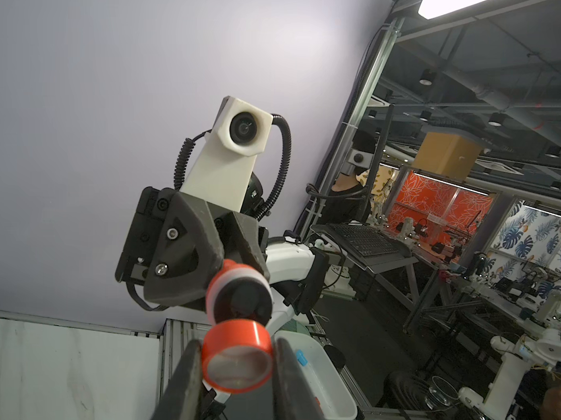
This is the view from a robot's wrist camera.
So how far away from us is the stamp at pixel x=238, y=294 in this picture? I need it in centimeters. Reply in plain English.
The distance between the lens and the stamp at pixel x=238, y=294 is 10.2 cm.
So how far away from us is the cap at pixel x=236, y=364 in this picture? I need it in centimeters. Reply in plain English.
The distance between the lens and the cap at pixel x=236, y=364 is 8.6 cm.
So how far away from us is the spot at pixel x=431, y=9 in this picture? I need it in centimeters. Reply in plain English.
The distance between the lens and the spot at pixel x=431, y=9 is 56.4 cm.
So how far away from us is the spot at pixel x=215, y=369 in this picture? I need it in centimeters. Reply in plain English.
The distance between the lens and the spot at pixel x=215, y=369 is 8.4 cm.
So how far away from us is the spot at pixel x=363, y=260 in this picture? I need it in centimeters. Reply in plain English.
The distance between the lens and the spot at pixel x=363, y=260 is 70.1 cm.
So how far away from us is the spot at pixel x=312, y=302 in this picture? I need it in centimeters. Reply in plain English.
The distance between the lens and the spot at pixel x=312, y=302 is 51.2 cm.
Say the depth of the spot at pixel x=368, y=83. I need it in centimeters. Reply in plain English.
From the lens, the spot at pixel x=368, y=83 is about 70.4 cm away.
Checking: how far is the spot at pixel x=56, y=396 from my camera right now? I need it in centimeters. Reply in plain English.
Relative to the camera, the spot at pixel x=56, y=396 sits at a depth of 44.8 cm.
